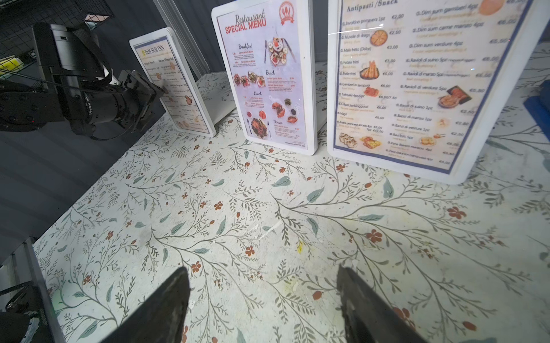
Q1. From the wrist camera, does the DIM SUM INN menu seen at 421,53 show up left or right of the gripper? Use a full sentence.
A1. Relative to the end effector, the DIM SUM INN menu seen at 421,53 falls on the right.

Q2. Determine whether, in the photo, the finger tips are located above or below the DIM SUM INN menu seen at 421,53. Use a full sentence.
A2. In the photo, the finger tips are below the DIM SUM INN menu seen at 421,53.

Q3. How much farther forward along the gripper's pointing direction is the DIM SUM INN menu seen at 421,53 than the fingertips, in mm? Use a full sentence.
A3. The along-axis distance from the fingertips to the DIM SUM INN menu seen at 421,53 works out to 159 mm.

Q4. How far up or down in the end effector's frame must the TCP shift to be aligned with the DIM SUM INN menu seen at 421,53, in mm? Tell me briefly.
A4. Move the gripper 98 mm up.

